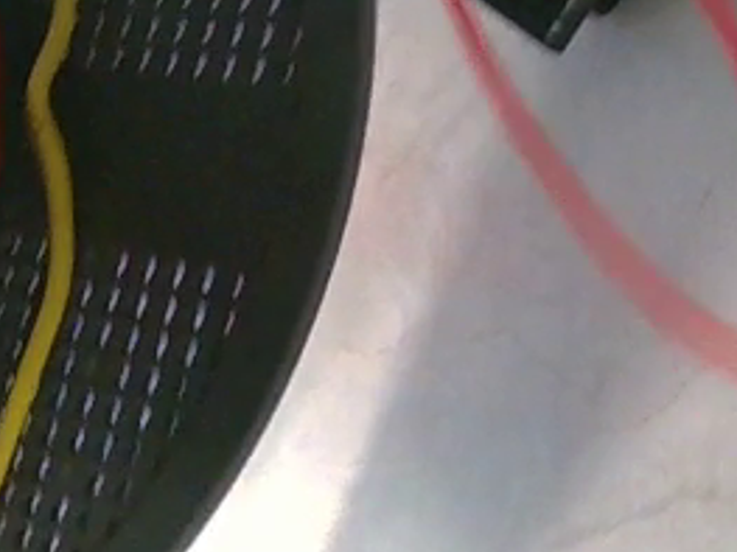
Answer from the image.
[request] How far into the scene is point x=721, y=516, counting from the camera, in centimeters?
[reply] 28.0 cm
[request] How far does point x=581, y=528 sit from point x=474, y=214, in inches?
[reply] 5.9 in
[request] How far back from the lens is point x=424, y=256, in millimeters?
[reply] 467 mm
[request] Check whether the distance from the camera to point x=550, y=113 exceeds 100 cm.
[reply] No
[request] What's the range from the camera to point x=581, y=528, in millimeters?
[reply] 329 mm
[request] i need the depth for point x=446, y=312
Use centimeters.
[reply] 43.8 cm
